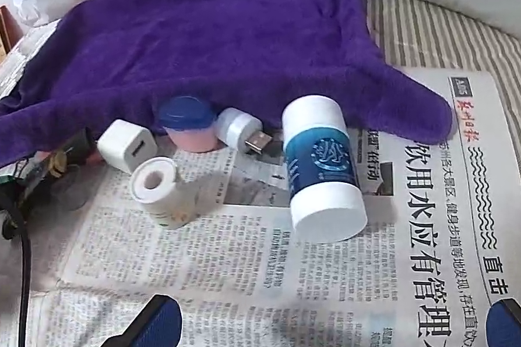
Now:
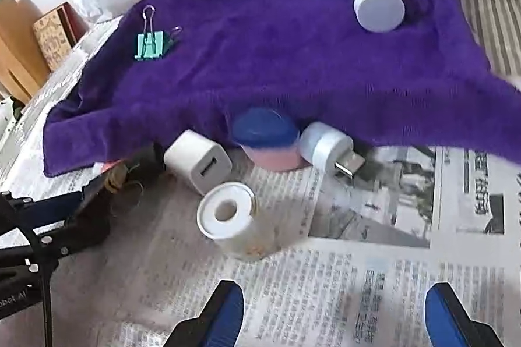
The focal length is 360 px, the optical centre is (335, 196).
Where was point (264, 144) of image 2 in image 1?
[186, 125]
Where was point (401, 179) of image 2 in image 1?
hidden
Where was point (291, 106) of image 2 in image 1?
[209, 94]
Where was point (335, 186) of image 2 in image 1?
[247, 161]
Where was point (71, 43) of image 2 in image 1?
[7, 48]
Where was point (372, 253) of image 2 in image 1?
[278, 215]
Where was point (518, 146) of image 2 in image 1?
[406, 123]
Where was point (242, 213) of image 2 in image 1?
[167, 182]
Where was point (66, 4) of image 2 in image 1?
[3, 8]
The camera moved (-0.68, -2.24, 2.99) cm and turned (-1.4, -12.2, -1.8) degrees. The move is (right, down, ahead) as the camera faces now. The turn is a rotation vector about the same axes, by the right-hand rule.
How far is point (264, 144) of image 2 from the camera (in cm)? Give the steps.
In image 1: (186, 125)
Lens distortion: too large to triangulate
Depth ~ 18.0 cm
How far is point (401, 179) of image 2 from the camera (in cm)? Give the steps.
In image 1: hidden, so can't triangulate
Depth ~ 18.7 cm
